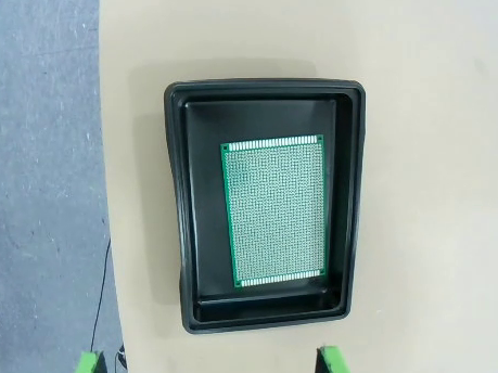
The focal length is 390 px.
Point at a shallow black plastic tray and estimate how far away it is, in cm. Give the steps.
Location: (209, 113)
Endpoints: (176, 207), (359, 200)
Size in the image = √((359 - 176)² + (207 - 200)²) = 183 px
Physical size ≈ 13.3 cm
Distance from the camera = focal length · physical size / size in the image = 390 · 13.3 / 183 = 28.3 cm
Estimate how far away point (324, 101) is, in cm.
27.4
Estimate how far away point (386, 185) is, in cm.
30.8
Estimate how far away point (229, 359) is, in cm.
35.3
